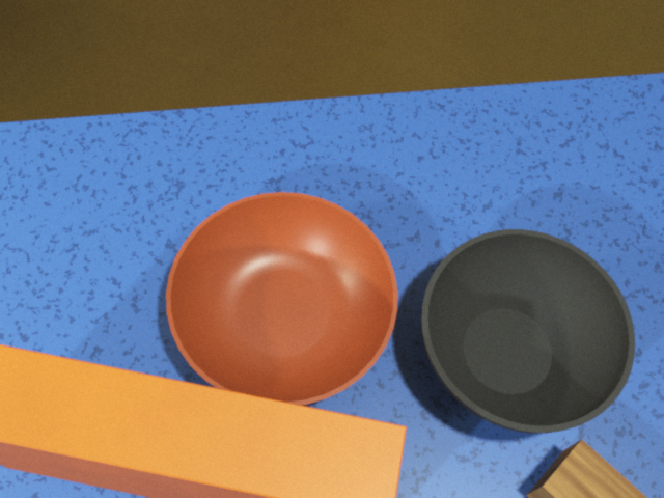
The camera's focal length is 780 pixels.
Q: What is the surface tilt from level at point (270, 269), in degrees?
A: 3°
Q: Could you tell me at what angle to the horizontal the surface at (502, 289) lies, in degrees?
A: 46°
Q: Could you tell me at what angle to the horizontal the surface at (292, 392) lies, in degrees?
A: 53°
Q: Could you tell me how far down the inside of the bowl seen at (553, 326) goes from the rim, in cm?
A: 5.2 cm
